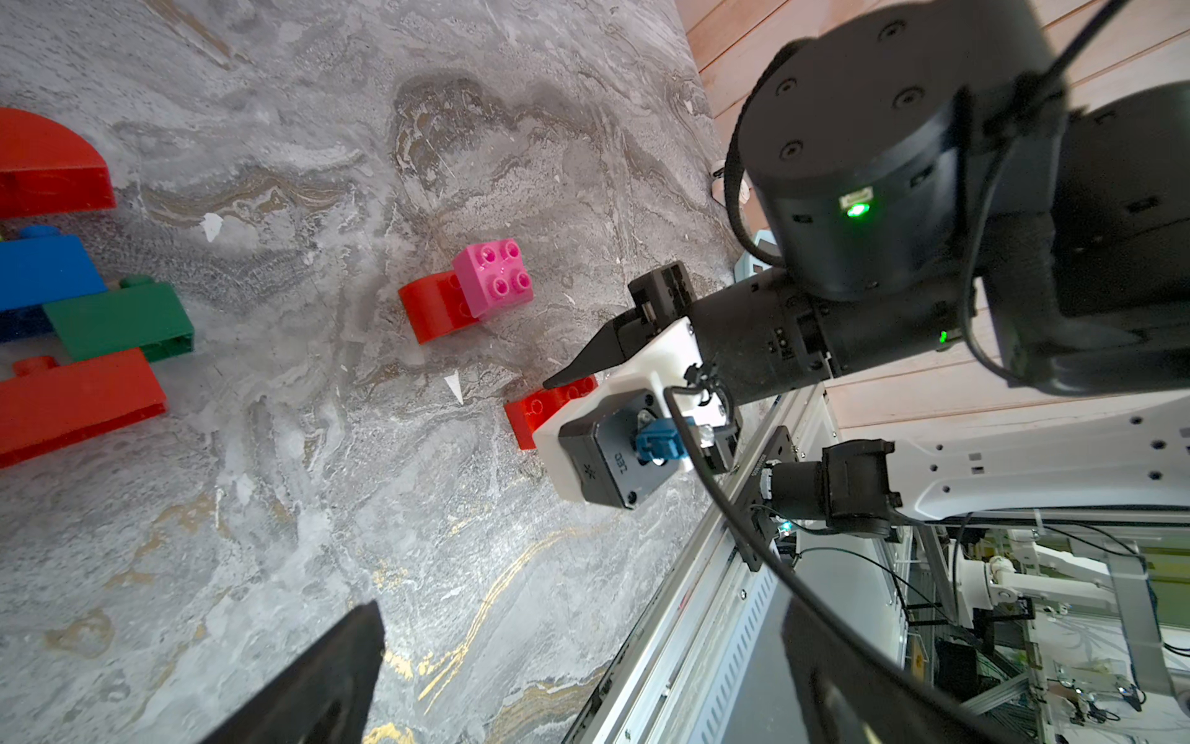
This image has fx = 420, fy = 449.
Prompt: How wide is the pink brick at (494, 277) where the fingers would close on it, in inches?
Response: roughly 1.4 inches

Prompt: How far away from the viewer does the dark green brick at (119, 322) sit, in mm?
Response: 142 millimeters or so.

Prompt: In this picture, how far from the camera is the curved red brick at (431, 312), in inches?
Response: Roughly 9.2 inches from the viewpoint.

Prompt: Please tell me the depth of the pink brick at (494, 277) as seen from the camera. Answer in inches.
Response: 8.7 inches, roughly.

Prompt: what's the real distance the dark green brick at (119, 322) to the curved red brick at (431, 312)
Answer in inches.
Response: It's about 4.7 inches.

